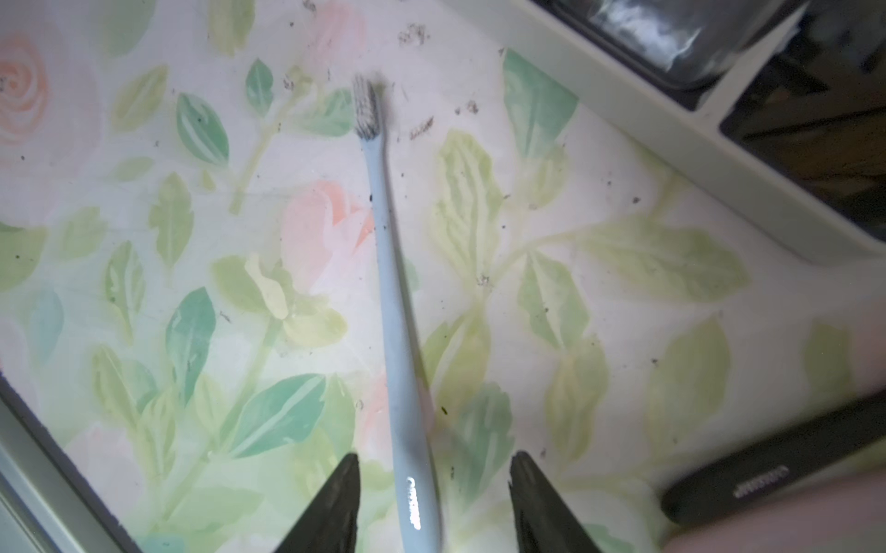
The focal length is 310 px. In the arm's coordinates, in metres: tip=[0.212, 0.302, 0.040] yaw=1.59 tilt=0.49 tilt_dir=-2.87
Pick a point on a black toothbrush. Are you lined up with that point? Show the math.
Black toothbrush: pixel (724, 486)
Where the gripper would land: (446, 423)
Error right in the picture ≈ 0.097 m
Error up in the picture ≈ -0.012 m
Picture right, in the arm's axes = (cos(yaw), sin(yaw)) = (cos(1.59), sin(1.59)) = (-0.019, 1.000)
Picture up, in the arm's axes = (-sin(yaw), cos(yaw)) = (-1.000, -0.019)
Move = error right × picture right + error up × picture up = 0.097 × (-0.019, 1.000) + (-0.012) × (-1.000, -0.019) = (0.010, 0.097) m
Target = tip + move = (0.212, 0.302) + (0.010, 0.097) = (0.222, 0.399) m
Length of the move = √(0.010² + 0.097²) = 0.098 m
Lined up (within 0.02 m)? 0.098 ≥ 0.02, so no
